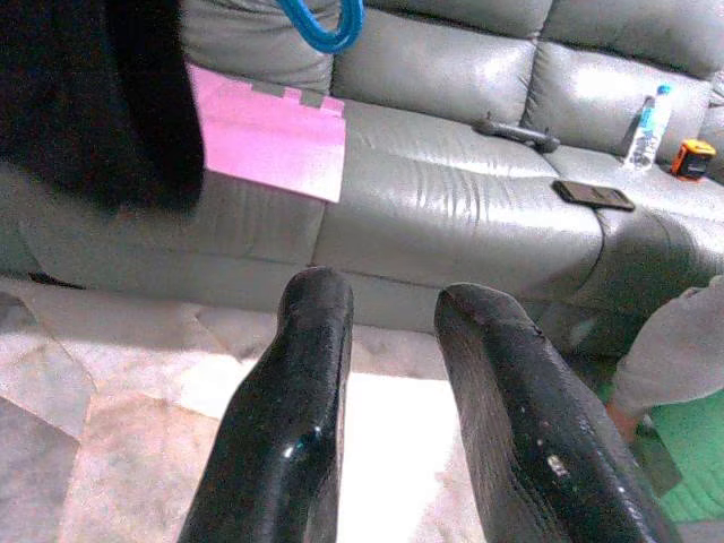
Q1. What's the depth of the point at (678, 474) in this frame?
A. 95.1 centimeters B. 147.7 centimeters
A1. A. 95.1 centimeters

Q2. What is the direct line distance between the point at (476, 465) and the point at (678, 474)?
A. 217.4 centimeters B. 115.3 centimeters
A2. B. 115.3 centimeters

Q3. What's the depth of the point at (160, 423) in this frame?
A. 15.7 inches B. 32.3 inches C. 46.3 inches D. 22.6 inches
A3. B. 32.3 inches

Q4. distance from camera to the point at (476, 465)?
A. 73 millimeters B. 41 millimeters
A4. A. 73 millimeters

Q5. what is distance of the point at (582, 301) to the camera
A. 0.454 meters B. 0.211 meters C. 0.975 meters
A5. C. 0.975 meters

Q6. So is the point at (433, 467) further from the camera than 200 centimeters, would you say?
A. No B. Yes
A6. A. No

